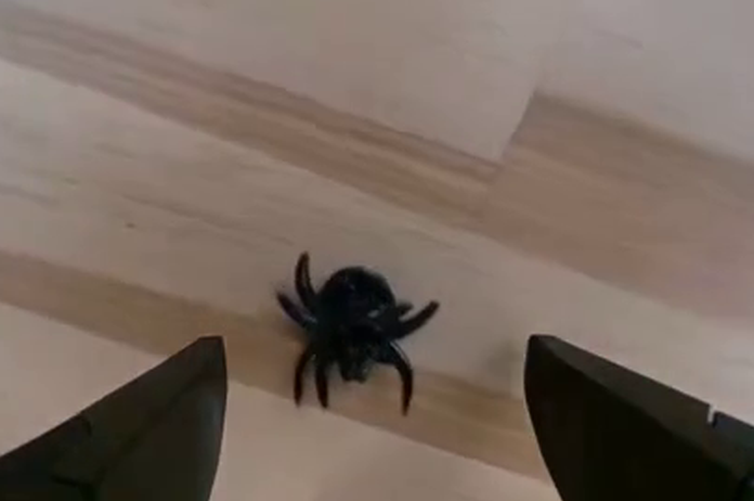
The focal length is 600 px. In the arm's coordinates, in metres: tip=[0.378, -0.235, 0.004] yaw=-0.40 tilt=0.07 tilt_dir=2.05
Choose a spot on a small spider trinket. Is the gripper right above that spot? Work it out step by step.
Small spider trinket: pixel (351, 331)
Going straight down, the gripper lands at: (384, 345)
Gap right in the picture ≈ -0.006 m
Gap up in the picture ≈ 0.003 m
Picture right, in the arm's axes = (cos(yaw), sin(yaw)) = (cos(-0.40), sin(-0.40)) = (0.921, -0.389)
Picture up, in the arm's axes = (-sin(yaw), cos(yaw)) = (0.389, 0.921)
Move = gap right × picture right + gap up × picture up = -0.006 × (0.921, -0.389) + 0.003 × (0.389, 0.921) = (-0.004, 0.005) m
Goal = tip + move = (0.378, -0.235) + (-0.004, 0.005) = (0.374, -0.230) m
Length of the move = √((-0.004)² + 0.005²) = 0.006 m
Lined up (within 0.02 m)? 0.006 < 0.02, so yes
